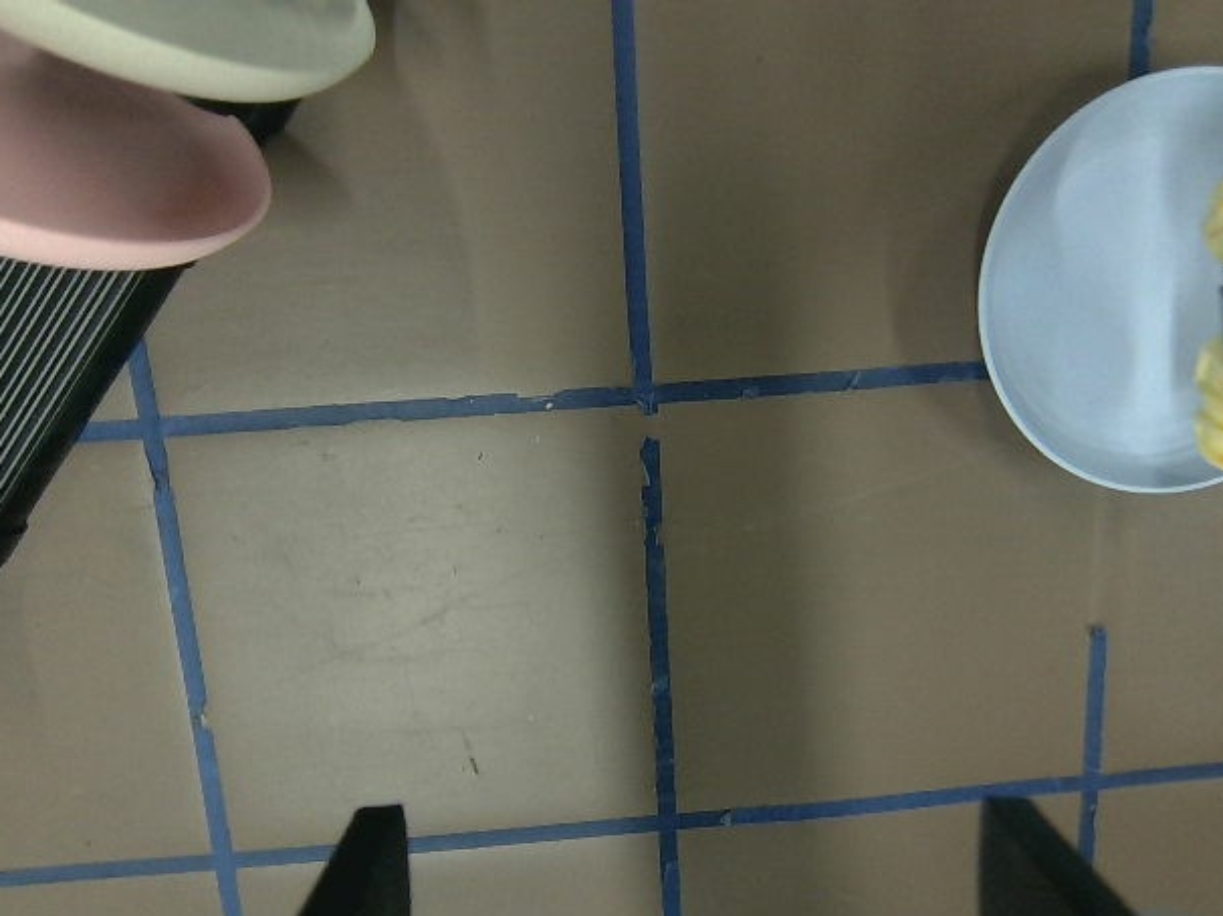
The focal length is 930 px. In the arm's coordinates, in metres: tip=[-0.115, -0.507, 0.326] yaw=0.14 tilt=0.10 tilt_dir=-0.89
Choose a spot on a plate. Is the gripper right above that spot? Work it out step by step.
Plate: at (1098, 273)
Going straight down, the gripper lands at: (605, 479)
Offset right in the picture ≈ 0.250 m
Offset up in the picture ≈ 0.102 m
Picture right, in the arm's axes = (cos(yaw), sin(yaw)) = (cos(0.14), sin(0.14)) = (0.990, 0.140)
Picture up, in the arm's axes = (-sin(yaw), cos(yaw)) = (-0.140, 0.990)
Move = offset right × picture right + offset up × picture up = 0.250 × (0.990, 0.140) + 0.102 × (-0.140, 0.990) = (0.233, 0.136) m
Goal = tip + move = (-0.115, -0.507) + (0.233, 0.136) = (0.118, -0.371) m
Distance to move = √(0.233² + 0.136²) = 0.270 m
Lined up (within 0.02 m)? 0.270 ≥ 0.02, so no
